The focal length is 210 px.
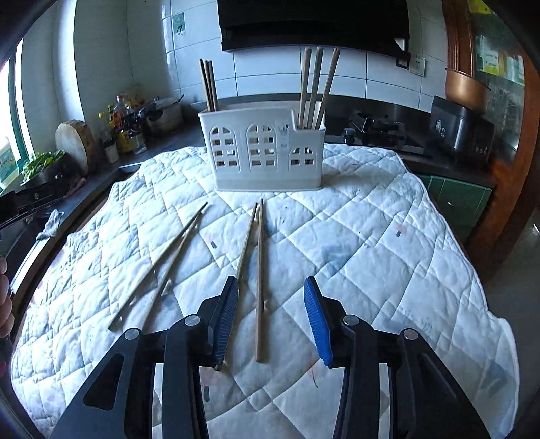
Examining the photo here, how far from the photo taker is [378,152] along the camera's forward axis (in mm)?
470

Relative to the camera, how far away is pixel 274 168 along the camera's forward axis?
0.32m

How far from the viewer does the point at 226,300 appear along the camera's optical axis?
0.303ft

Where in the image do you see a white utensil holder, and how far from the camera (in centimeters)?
(263, 152), 30.4 centimeters

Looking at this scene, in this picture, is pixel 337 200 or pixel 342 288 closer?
pixel 342 288

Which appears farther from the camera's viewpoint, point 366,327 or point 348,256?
point 348,256

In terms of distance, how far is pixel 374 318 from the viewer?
0.17 metres

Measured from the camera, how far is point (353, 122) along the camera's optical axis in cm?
76.3

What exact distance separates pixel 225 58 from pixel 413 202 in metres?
1.05

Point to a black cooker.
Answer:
[462,132]

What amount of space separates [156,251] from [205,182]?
18.6cm

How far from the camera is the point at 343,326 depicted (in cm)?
7.2

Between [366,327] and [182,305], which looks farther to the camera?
[182,305]

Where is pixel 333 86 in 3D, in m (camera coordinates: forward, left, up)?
(0.810, -0.320, 0.709)

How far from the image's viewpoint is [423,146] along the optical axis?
0.61m

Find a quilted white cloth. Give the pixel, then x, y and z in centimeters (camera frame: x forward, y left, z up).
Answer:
[371,243], at (24.7, -13.3, -1.8)

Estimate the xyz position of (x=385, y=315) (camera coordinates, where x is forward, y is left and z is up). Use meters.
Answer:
(0.174, -0.118, -0.086)

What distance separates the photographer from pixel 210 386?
0.14m

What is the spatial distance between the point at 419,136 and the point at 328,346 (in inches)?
41.35

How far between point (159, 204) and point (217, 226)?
6.05 inches
